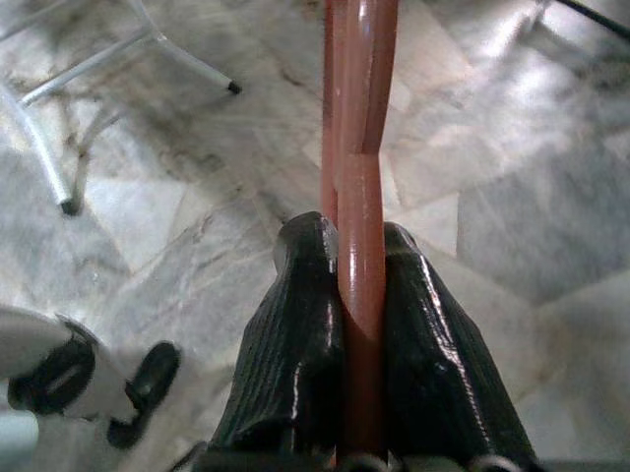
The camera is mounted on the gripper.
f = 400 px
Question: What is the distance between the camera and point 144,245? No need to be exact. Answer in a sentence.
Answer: The camera is 0.86m from point 144,245.

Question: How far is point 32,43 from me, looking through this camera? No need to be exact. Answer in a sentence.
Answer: I'd estimate 1.08m.

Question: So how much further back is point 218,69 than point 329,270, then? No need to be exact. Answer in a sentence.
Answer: Point 218,69 is farther by 0.98m.

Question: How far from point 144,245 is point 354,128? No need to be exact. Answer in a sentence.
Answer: It's about 0.87m.

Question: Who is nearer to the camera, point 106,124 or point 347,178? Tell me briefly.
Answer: Going with point 347,178.

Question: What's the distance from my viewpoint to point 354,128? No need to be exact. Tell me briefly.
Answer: Roughly 0.07m.

